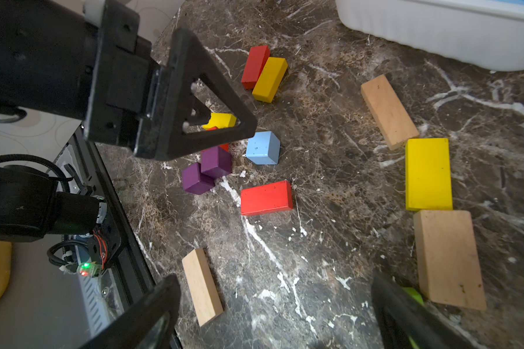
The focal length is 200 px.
Prompt: In gripper coordinates, how is the yellow bar near (271, 76) offset from the fingertips? I need it in cm. A rough figure will do.
Response: left: 1 centimeter; up: 8 centimeters; forward: 24 centimeters

Prompt: Would the hand remain short of the white tub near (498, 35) following a 20 centimeters forward move along its axis?
Response: no

Prompt: L/R offset to the white tub from the tips? I need it in cm. A rough figure will do.
Response: right: 17 centimeters

